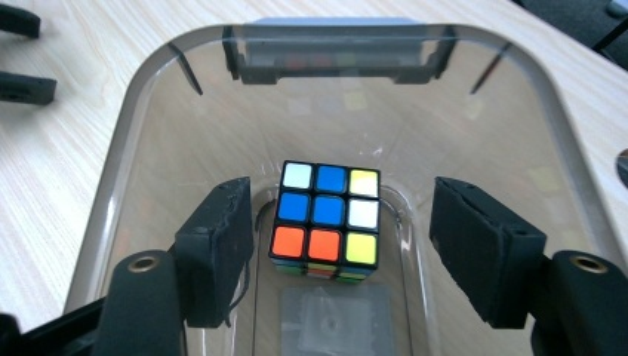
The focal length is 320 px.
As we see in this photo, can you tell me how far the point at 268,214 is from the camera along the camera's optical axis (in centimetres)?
23.6

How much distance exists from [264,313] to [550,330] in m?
0.18

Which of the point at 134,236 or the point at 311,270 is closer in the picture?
the point at 311,270

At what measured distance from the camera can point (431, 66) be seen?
14.5cm

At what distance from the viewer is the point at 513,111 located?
13.4cm

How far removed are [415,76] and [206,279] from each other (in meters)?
0.13

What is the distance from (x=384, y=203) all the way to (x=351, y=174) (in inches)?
2.65

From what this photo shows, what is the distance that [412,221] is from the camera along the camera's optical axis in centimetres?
23.2

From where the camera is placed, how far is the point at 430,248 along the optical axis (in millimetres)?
226

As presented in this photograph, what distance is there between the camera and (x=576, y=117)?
0.27 meters

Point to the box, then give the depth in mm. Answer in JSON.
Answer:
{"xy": [117, 193], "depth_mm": 105}

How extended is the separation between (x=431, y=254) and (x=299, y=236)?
10.9 cm

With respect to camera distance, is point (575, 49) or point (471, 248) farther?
point (575, 49)

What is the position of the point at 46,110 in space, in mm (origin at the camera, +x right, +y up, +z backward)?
(-227, 57, -272)

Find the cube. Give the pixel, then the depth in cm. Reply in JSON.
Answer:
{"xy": [326, 223], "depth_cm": 16.8}

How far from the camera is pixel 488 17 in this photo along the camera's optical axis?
31.4 centimetres

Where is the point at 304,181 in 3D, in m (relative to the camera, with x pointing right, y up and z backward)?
(-0.005, -0.002, -0.178)

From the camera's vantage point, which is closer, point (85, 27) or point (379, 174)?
point (379, 174)

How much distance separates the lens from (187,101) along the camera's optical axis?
144mm
